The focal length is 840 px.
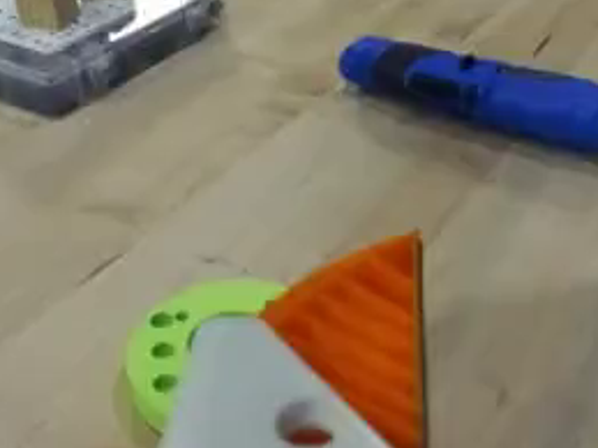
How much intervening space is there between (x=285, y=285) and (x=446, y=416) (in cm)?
11.4

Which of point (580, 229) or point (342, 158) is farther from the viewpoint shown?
point (342, 158)

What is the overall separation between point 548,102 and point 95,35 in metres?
0.31

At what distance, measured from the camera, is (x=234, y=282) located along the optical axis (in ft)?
1.33

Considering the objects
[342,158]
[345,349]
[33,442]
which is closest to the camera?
[345,349]

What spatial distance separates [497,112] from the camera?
53.7 cm

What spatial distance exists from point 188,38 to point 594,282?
14.73 inches

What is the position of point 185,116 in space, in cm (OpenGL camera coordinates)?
(-7.3, 7.1, -57.3)

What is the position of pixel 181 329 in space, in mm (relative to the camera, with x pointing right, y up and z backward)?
(-50, -46, -380)

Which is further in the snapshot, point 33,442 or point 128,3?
point 128,3

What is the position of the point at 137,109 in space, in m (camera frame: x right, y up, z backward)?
(-0.106, 0.076, -0.581)

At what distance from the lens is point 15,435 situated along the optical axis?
362 millimetres

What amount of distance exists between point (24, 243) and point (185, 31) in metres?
0.25

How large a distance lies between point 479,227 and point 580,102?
117 millimetres

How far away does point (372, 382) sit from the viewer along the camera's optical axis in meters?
0.15

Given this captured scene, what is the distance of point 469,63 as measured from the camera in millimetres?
552

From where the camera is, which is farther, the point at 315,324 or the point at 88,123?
the point at 88,123

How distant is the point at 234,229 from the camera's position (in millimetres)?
471

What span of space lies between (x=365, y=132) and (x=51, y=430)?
0.28 m

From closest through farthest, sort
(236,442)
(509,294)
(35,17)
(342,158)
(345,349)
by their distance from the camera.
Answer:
1. (236,442)
2. (345,349)
3. (509,294)
4. (342,158)
5. (35,17)

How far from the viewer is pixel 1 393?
1.248 ft

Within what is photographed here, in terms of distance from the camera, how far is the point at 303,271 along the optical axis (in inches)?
17.41

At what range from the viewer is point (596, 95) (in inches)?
20.30
